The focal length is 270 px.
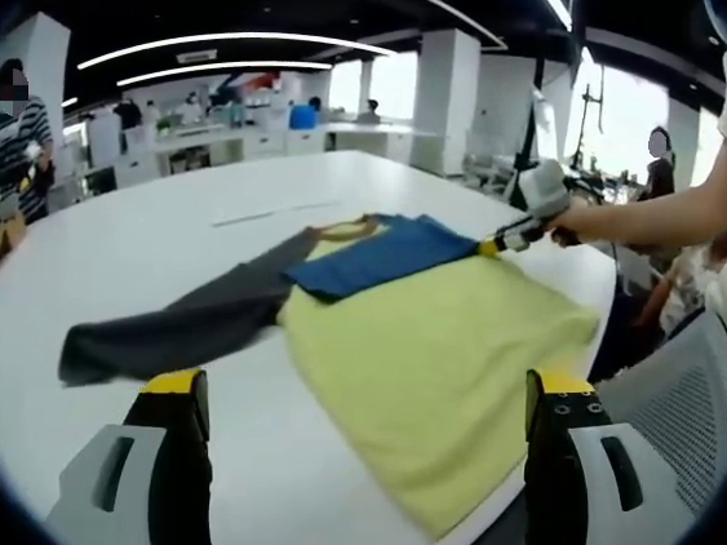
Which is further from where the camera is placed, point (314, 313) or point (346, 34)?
point (346, 34)

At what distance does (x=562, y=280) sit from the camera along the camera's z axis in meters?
0.378

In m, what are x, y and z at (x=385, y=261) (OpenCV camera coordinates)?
(0.030, -0.015, 0.377)

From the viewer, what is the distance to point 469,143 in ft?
12.735

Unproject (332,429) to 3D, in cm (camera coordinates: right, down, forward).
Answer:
(-2.5, 12.5, 19.3)

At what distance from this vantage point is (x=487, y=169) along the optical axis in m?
2.958

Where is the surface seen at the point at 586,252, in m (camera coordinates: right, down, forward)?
(0.528, -0.040, 0.489)

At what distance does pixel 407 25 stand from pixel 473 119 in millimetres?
1987

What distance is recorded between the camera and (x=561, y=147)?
10.220 feet

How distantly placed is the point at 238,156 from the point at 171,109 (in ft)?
13.784

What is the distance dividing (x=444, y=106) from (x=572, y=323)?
4.163 metres

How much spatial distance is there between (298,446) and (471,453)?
0.437 ft

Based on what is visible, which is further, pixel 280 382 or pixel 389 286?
pixel 389 286

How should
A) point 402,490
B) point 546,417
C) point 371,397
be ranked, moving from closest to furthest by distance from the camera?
point 546,417 → point 402,490 → point 371,397

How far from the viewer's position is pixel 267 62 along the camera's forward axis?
4557mm

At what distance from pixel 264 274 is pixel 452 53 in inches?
172.65

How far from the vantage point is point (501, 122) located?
3.719m

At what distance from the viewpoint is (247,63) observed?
435.7 cm

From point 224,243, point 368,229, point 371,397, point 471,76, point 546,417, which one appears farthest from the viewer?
point 471,76

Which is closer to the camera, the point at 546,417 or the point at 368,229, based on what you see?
the point at 546,417

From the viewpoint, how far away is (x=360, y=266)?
1.194 ft

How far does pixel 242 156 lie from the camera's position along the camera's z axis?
2101 mm

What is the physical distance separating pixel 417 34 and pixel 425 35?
7.23 inches
